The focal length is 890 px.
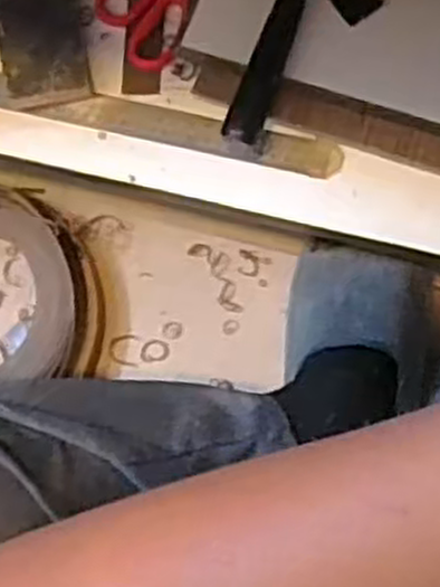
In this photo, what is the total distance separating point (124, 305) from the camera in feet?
2.581

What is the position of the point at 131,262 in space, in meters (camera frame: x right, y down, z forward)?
(-0.076, -0.028, 0.790)

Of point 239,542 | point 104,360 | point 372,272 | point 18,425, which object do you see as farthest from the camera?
point 104,360

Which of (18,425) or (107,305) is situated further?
(107,305)

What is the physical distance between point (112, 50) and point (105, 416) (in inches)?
10.84

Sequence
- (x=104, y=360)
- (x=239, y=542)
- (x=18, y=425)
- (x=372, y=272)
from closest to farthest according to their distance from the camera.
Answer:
(x=239, y=542)
(x=18, y=425)
(x=372, y=272)
(x=104, y=360)

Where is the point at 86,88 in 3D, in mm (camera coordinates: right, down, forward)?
(-99, -153, 668)

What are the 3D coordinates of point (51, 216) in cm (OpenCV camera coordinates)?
(-13.9, -6.6, 76.3)

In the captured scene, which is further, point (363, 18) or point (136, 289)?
point (136, 289)

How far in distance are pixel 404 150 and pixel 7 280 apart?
378mm

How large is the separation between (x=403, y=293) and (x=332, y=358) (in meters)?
0.077

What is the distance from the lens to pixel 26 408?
56.7 cm

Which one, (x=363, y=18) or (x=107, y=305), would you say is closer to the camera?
(x=363, y=18)

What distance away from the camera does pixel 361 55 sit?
609 mm

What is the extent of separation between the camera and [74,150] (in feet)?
2.184

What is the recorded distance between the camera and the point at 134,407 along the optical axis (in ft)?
1.980

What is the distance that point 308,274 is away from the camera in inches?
28.35

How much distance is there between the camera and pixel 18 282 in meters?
0.806

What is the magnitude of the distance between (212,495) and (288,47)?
1.365 feet

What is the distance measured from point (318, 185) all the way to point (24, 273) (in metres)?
0.297

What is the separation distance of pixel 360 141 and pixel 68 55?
226 mm

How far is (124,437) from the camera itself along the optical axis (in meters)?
0.568

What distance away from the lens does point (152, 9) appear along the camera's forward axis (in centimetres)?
68.1
